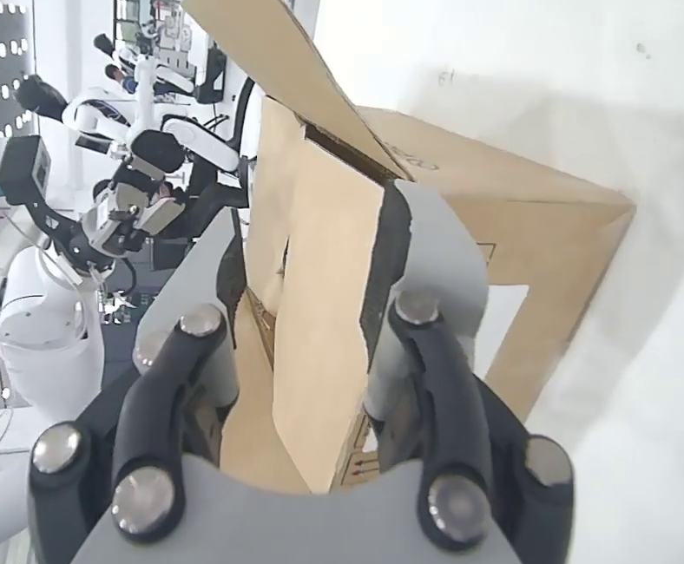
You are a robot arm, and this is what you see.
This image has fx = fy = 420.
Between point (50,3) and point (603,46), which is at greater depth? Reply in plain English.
My answer is point (50,3).
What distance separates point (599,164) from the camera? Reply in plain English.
That's 26.9 centimeters.
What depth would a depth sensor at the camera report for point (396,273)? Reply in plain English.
I'd estimate 10.1 centimeters.
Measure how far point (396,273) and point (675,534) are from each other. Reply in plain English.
I'd say 26.9 centimeters.
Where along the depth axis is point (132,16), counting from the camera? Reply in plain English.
Maybe 535.0 centimeters.
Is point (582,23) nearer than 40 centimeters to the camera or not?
Yep.
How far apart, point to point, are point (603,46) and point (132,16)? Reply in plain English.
Estimated: 709.7 centimeters.
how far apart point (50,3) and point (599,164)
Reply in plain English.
I get 757.7 centimeters.
